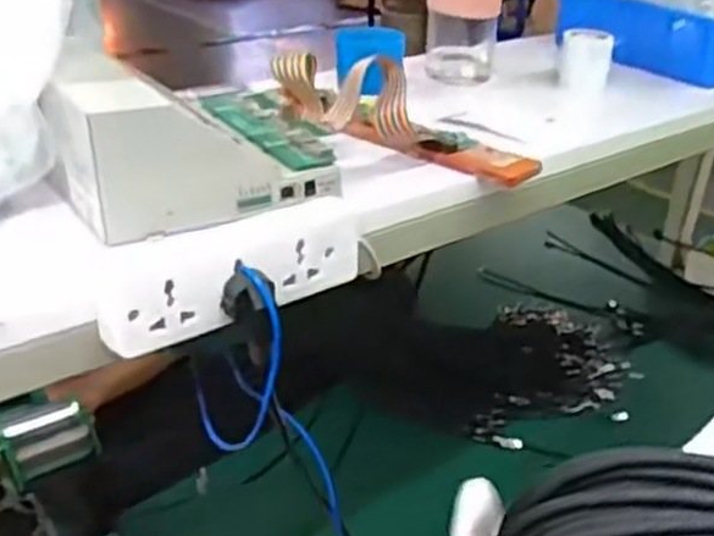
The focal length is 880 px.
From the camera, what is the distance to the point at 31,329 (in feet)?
1.58

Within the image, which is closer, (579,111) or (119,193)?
(119,193)

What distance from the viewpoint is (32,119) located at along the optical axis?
1.826 feet

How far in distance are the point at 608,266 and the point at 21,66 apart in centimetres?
126.7

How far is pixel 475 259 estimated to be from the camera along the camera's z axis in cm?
162.6

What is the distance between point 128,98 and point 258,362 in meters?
0.17

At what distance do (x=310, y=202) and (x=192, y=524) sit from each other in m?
0.51

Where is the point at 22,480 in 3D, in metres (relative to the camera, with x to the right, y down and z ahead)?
(-0.284, 0.183, 0.772)

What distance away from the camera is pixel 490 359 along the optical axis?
49.92 inches

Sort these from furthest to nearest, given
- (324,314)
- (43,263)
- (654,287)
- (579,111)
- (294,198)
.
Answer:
(654,287)
(324,314)
(579,111)
(294,198)
(43,263)

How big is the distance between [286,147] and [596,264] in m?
1.12

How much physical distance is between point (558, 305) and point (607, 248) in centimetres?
28.4

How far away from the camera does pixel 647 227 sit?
5.769ft

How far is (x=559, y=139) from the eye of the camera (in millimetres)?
964

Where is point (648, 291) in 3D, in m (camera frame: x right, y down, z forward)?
(0.521, 0.041, 1.539)

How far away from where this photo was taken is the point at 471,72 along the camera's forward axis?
87.9 cm

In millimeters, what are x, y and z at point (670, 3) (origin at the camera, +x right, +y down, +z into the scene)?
(338, -283, 955)

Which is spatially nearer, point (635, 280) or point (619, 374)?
point (619, 374)

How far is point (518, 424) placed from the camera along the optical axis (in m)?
1.20

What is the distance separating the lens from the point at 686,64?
953 mm

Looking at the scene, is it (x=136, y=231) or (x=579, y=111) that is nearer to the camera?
(x=136, y=231)

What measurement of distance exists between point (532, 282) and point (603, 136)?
2.160 feet

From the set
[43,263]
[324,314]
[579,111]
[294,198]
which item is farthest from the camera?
[324,314]
